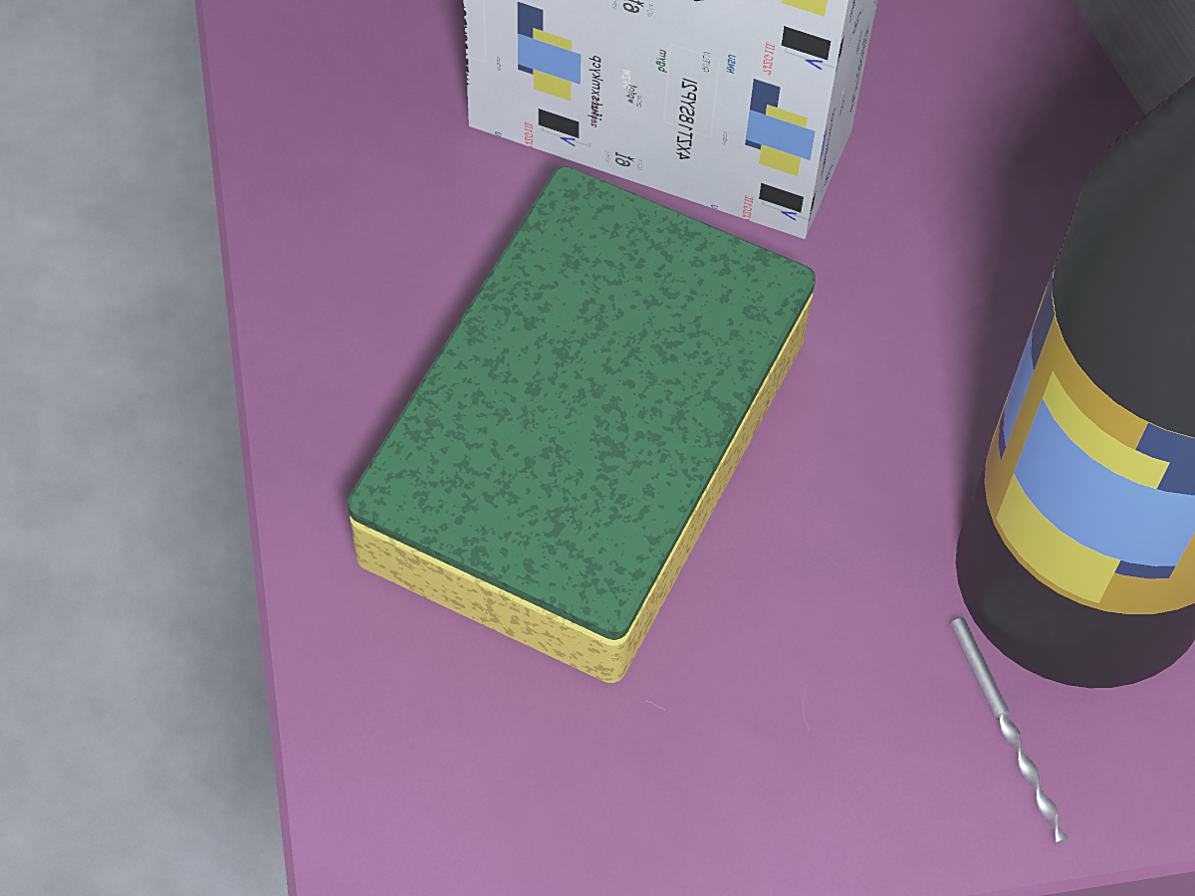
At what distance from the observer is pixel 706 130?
0.555 m

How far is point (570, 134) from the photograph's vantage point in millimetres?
578

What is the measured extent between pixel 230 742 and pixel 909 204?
0.723 m

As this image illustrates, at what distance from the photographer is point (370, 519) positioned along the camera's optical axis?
50.2cm

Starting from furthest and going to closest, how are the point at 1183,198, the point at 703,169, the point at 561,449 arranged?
the point at 703,169
the point at 561,449
the point at 1183,198

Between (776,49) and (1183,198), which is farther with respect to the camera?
(776,49)

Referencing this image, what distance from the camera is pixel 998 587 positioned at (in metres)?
0.505

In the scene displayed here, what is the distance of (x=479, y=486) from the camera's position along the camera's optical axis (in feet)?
1.660

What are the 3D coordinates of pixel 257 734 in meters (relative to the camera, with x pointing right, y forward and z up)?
(-0.182, 1.217, -0.154)

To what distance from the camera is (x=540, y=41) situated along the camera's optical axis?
1.805 ft

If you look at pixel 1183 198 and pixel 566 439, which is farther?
pixel 566 439

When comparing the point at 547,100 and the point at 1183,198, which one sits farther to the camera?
the point at 547,100

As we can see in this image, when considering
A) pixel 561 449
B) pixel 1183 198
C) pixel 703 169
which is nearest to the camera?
pixel 1183 198

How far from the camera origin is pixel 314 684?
1.689ft

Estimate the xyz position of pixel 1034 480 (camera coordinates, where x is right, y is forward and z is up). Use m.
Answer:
(0.089, 0.464, -0.007)

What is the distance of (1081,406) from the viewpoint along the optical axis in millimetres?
432

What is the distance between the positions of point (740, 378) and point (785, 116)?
0.066 meters

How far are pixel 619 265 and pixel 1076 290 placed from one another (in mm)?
146

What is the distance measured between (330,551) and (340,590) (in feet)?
0.035

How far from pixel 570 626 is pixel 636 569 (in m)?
0.019

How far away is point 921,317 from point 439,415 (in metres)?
0.130

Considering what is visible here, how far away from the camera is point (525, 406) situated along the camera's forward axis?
51.6 cm

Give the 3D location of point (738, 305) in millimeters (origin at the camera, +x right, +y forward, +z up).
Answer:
(33, 531, 33)
